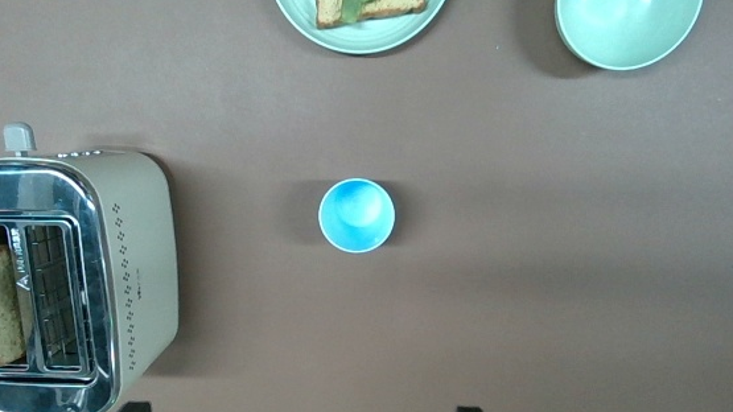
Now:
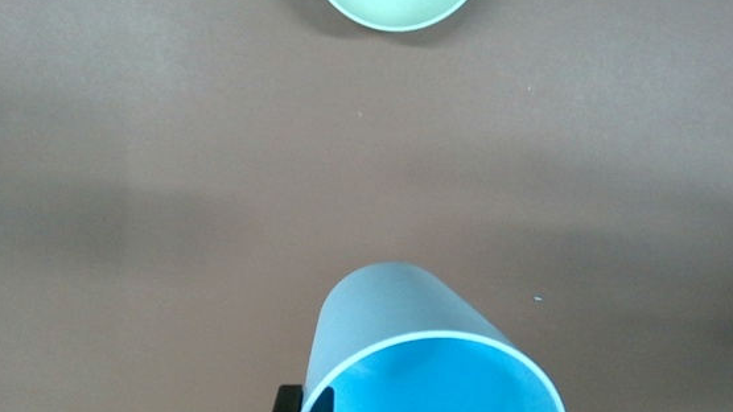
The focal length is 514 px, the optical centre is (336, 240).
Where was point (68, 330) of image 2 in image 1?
[355, 321]
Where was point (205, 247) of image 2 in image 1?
[464, 246]
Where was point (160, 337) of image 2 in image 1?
[427, 321]
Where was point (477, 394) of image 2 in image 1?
out of view
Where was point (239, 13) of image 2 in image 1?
[491, 70]
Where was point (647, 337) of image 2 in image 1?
out of view
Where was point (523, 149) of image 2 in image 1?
[717, 147]
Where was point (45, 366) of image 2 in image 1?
[336, 351]
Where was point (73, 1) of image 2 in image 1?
[370, 75]
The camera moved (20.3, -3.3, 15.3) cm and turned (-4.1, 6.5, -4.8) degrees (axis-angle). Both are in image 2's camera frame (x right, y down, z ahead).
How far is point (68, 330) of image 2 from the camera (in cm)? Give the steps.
Same point in image 1: (355, 321)
Lens distortion: small
With the camera's turn undone = (355, 321) rotated by (4.1, -6.5, 4.8) degrees = (291, 283)
Shift in x = 291 − 68 = 223 px
Pixels from centre = 291 − 336 = -45 px
Depth = (focal length × move right − pixels from centre × move ahead) / shift = (514 × 20.3 − (-45) × 15.3) / 223 = (10434.2 − (-688.5)) / 223 = 11122.7 / 223 = 49.9 cm
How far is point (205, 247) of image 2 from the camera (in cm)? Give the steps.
Same point in image 1: (464, 246)
Lens distortion: small
With the camera's turn undone = (464, 246) rotated by (4.1, -6.5, 4.8) degrees = (404, 218)
Shift in x = 404 − 205 = 199 px
Pixels from centre = 404 − 336 = 68 px
Depth = (focal length × move right − pixels from centre × move ahead) / shift = (514 × 20.3 − 68 × 15.3) / 199 = (10434.2 − 1040.4) / 199 = 9393.8 / 199 = 47.2 cm
